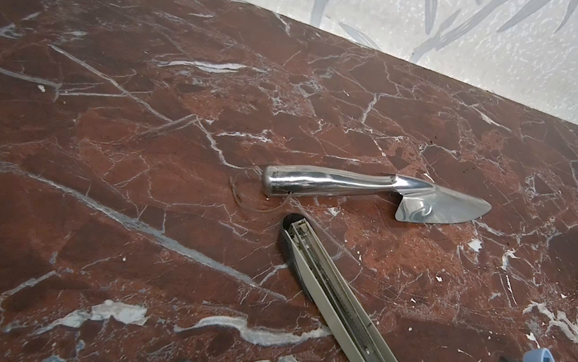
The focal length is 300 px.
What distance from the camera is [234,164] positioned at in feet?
1.03

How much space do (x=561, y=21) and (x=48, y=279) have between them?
0.81 meters

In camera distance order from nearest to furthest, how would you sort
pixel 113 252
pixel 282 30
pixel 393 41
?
pixel 113 252 → pixel 282 30 → pixel 393 41

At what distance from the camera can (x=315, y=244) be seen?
24.6 cm

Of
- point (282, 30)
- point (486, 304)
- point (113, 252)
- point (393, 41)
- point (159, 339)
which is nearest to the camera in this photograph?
point (159, 339)

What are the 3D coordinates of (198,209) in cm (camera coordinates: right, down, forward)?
(-7.4, 2.3, 27.6)

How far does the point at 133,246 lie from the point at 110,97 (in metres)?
0.16

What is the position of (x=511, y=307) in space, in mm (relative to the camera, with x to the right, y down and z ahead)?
(232, 123, 273)

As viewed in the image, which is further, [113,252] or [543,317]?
[543,317]

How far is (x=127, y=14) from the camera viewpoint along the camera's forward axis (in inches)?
16.67

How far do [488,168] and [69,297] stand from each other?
1.598 feet

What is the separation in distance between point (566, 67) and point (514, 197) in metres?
0.40

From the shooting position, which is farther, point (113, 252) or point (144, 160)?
point (144, 160)

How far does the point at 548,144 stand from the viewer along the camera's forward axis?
0.51m

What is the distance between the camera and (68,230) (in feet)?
0.80

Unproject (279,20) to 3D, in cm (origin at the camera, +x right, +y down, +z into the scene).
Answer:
(-1.0, -24.2, 52.1)

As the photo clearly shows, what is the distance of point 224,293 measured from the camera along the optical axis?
235 mm

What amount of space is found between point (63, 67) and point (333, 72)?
1.018ft

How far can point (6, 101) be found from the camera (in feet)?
1.00

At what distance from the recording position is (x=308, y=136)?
364mm

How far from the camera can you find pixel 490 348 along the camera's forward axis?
0.24m

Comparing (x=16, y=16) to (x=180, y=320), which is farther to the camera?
(x=16, y=16)

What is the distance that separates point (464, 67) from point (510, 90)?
0.13 m
